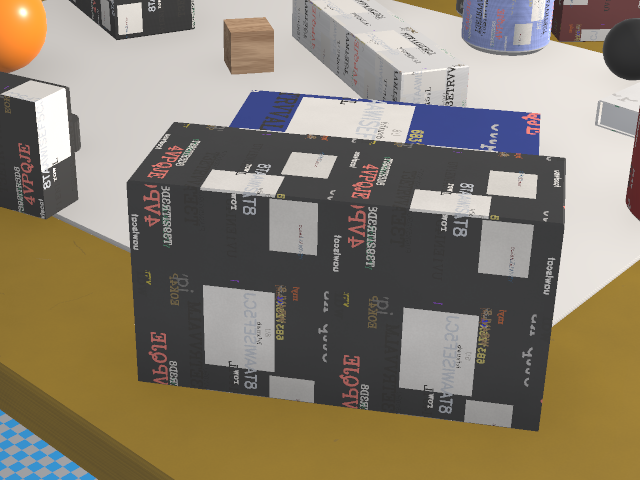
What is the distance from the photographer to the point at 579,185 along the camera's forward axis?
2.286ft

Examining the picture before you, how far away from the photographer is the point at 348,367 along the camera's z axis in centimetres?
49.5

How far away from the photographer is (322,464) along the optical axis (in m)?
0.472

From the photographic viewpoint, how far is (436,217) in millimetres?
457

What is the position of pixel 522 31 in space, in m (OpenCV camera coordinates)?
(0.147, -0.151, 0.882)

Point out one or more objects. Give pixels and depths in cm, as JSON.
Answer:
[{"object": "box", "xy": [347, 271], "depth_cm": 47.5}]

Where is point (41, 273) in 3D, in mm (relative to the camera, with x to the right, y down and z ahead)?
(-137, 16, 600)

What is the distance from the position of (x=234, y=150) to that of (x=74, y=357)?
119mm

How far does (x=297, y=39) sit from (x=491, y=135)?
25.5 centimetres

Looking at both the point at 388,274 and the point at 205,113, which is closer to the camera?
the point at 388,274

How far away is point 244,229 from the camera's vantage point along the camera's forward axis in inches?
18.69

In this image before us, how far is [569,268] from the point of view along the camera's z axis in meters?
0.609

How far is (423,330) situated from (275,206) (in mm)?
77

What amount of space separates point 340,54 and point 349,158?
34.9 centimetres

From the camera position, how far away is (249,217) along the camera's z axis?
1.548ft

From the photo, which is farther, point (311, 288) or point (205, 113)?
point (205, 113)

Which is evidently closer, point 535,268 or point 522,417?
point 535,268

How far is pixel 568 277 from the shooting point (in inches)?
23.66
